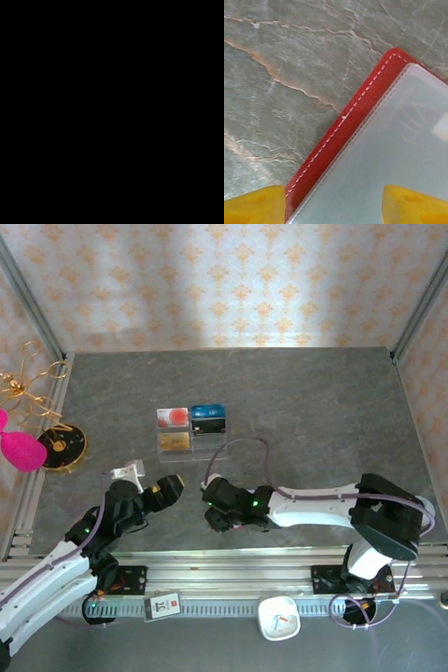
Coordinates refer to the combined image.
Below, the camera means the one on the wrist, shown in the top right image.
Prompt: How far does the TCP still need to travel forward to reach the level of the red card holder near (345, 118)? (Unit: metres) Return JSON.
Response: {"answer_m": 0.033}

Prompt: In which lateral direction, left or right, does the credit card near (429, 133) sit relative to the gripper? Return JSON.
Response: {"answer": "right"}

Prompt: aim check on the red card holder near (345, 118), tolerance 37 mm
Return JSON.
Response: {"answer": true}

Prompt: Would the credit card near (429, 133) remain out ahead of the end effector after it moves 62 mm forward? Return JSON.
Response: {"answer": false}

